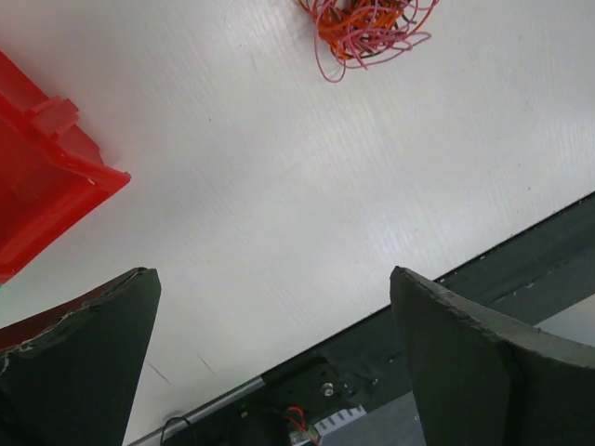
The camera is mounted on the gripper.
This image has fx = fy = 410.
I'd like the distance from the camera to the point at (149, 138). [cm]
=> It's roughly 27.7 cm from the lens.
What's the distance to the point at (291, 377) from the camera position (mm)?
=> Somewhere near 406 mm.
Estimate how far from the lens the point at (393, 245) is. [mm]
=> Somewhere near 365 mm.
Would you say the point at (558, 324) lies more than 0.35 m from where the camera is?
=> Yes
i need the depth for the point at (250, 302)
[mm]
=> It's 358 mm away.
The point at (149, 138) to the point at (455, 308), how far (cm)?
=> Around 24.0 cm, point to point.
